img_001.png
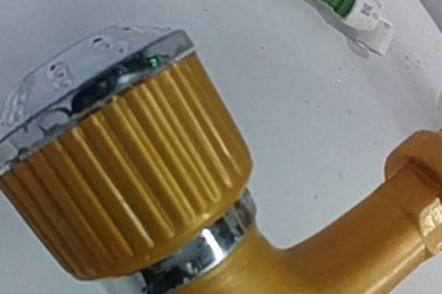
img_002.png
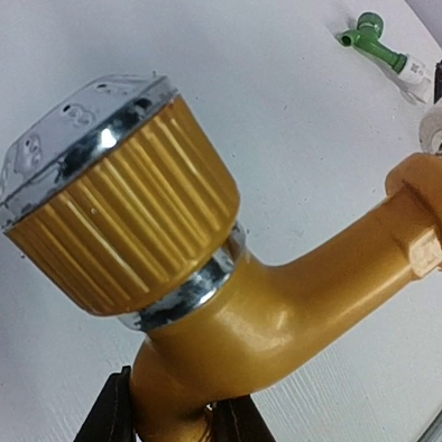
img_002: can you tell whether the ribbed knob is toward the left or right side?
Left.
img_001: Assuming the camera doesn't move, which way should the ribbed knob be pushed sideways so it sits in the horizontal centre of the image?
Right.
